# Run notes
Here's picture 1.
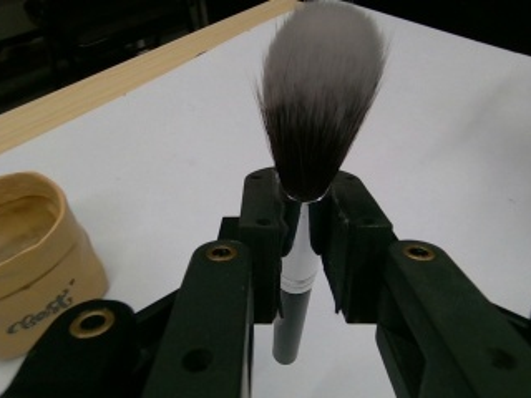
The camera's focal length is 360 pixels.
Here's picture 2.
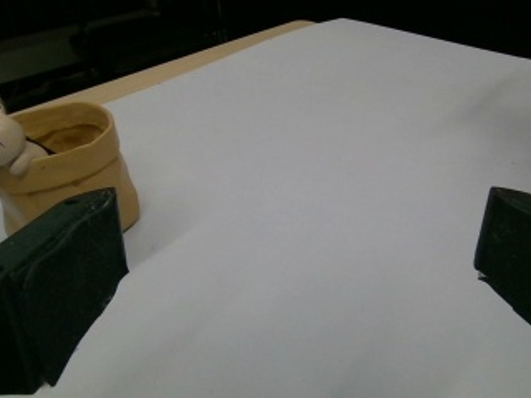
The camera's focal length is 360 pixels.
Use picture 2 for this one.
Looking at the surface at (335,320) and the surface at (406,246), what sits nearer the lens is the surface at (335,320).
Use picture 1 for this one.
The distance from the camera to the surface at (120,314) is 6 centimeters.
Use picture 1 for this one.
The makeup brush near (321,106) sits 7 centimeters from the camera.
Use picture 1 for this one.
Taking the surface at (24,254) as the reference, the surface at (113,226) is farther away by 10 centimeters.
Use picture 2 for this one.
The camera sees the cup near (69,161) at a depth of 20 centimeters.
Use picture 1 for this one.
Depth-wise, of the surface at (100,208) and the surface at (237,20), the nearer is the surface at (100,208).
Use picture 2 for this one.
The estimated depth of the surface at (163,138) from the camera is 35 centimeters.
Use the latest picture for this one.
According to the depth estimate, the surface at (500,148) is 33 centimeters from the camera.
